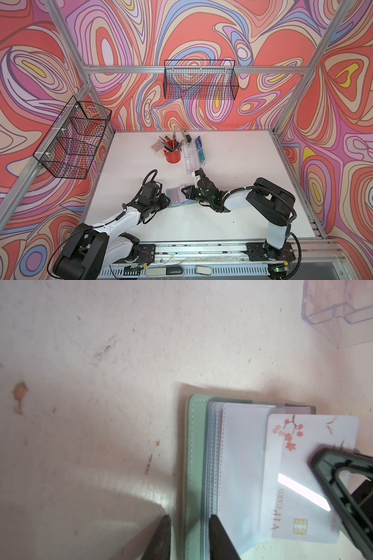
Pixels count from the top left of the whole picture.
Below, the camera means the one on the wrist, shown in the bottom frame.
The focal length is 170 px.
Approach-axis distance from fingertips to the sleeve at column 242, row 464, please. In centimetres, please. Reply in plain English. The sleeve at column 242, row 464 lies ahead of the gripper tips, along the gripper axis, by 2.5 cm.
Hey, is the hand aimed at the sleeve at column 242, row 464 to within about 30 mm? No.
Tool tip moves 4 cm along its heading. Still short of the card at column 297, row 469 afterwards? No.
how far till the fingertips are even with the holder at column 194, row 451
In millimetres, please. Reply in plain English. The forward distance from the fingertips along the gripper's axis to the holder at column 194, row 451 is 20 mm.
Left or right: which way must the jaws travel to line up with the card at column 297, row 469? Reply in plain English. In the photo, the card at column 297, row 469 is found to the right of the gripper.
